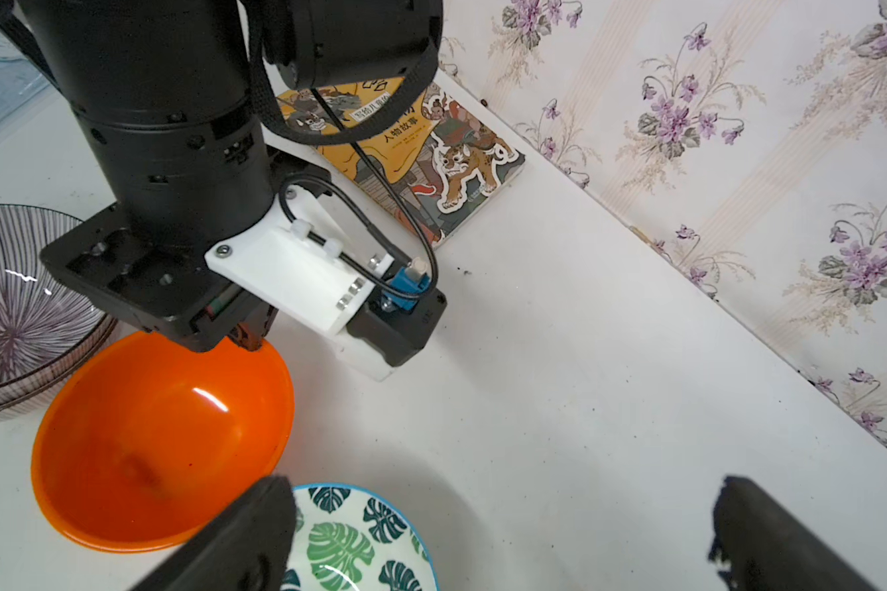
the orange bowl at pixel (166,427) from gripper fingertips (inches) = 10.1
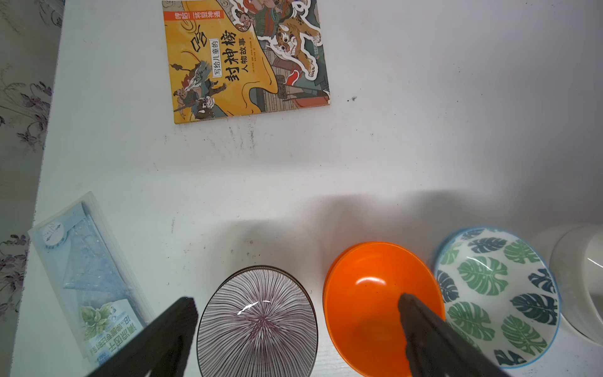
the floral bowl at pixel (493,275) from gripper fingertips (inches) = 11.0
